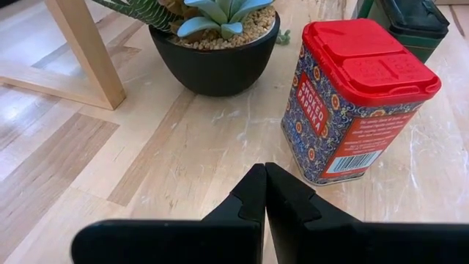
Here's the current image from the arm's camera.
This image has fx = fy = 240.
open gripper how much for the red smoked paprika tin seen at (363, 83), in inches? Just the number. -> 3.4
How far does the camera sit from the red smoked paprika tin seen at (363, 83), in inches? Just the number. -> 3.9
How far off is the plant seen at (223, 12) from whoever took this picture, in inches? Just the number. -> 5.4
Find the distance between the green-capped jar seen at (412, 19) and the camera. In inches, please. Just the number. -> 5.4
